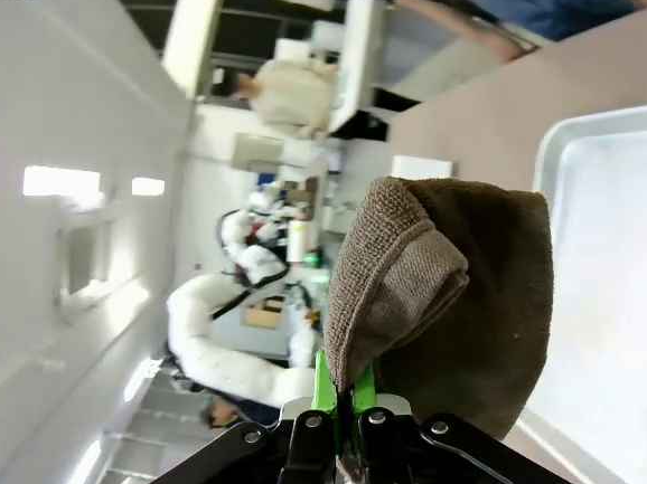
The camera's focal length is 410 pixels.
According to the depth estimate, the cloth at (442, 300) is 0.4ft from the camera.
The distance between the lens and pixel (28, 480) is 5.7ft.
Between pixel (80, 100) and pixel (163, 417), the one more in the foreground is pixel (80, 100).
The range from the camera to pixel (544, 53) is 1.5ft.
